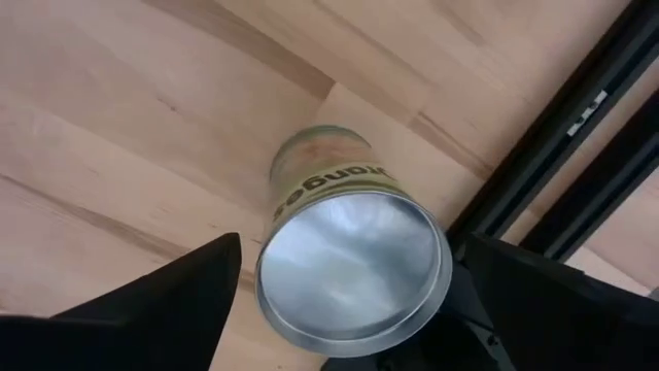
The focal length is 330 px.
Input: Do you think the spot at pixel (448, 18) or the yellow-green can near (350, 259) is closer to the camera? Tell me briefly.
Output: The yellow-green can near (350, 259).
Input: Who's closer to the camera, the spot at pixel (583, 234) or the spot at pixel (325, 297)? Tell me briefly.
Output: Going with the spot at pixel (325, 297).
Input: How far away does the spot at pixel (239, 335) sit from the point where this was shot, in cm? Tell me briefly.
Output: Roughly 25.2 cm from the viewpoint.
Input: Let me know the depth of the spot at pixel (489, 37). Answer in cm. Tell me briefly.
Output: I'd estimate 18.8 cm.
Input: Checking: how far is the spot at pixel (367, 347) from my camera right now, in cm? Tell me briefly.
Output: 13.4 cm or so.
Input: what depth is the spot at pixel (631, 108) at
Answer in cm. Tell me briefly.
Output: Approximately 21.4 cm.
